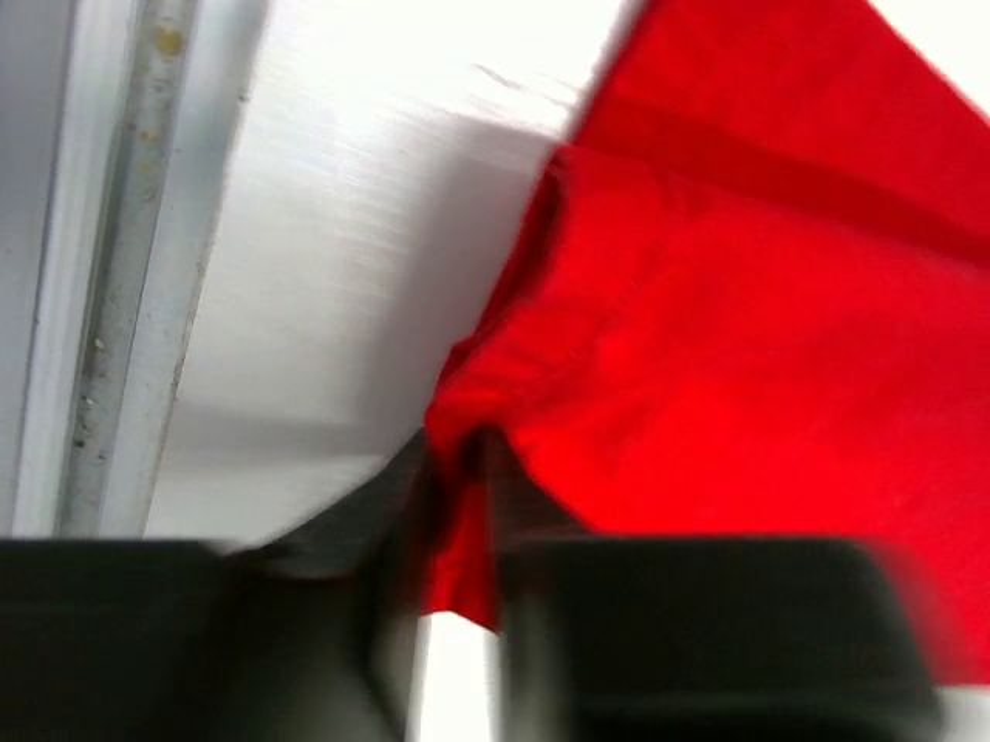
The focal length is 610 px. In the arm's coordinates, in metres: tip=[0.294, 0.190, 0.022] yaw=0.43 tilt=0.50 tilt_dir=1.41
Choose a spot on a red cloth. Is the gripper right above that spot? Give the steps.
Red cloth: pixel (730, 339)
Where the gripper would land: (461, 445)
Gap right in the picture ≈ 0.071 m
Gap up in the picture ≈ 0.020 m
Picture right, in the arm's axes = (cos(yaw), sin(yaw)) = (cos(0.43), sin(0.43)) = (0.909, 0.417)
Picture up, in the arm's axes = (-sin(yaw), cos(yaw)) = (-0.417, 0.909)
Move = gap right × picture right + gap up × picture up = 0.071 × (0.909, 0.417) + 0.020 × (-0.417, 0.909) = (0.056, 0.048) m
Goal = tip + move = (0.294, 0.190) + (0.056, 0.048) = (0.350, 0.238) m
Distance to move = √(0.056² + 0.048²) = 0.074 m
Lined up (within 0.02 m)? 0.074 ≥ 0.02, so no
